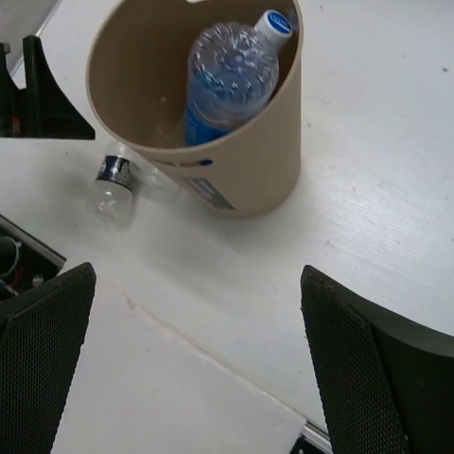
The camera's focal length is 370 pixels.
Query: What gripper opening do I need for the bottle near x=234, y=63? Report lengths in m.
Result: Close to 0.062 meters.
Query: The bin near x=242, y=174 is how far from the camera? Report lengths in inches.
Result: The depth is 13.8 inches.
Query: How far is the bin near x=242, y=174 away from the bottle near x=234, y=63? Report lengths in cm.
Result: Around 11.6 centimeters, point to point.
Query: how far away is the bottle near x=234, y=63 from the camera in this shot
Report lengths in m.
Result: Somewhere near 0.254 meters.
